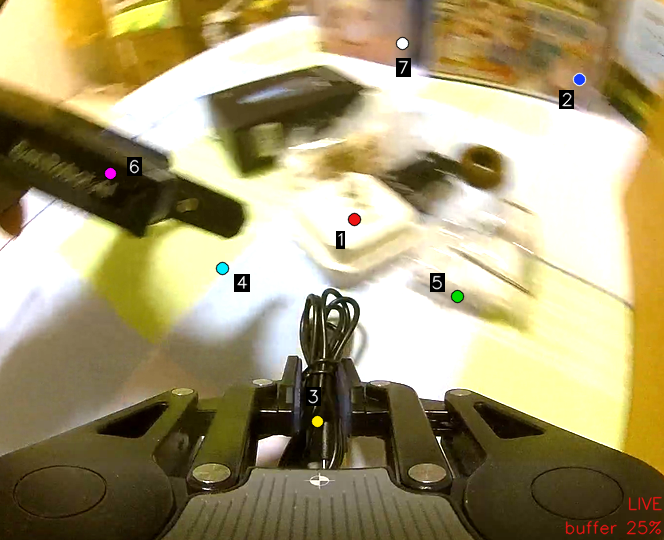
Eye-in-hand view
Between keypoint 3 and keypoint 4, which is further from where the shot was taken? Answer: Probably keypoint 4.
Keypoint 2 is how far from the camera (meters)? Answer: 0.338 m or so.
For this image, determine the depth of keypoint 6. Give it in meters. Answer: I'd estimate 0.095 m.
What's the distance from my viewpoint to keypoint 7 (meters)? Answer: Somewhere near 0.393 m.
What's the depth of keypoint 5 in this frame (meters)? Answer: Close to 0.197 m.
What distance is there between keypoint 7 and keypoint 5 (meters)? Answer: That's roughly 0.356 m.
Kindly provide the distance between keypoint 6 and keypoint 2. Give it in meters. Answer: It's about 0.495 m.
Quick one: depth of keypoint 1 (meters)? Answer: Maybe 0.200 m.
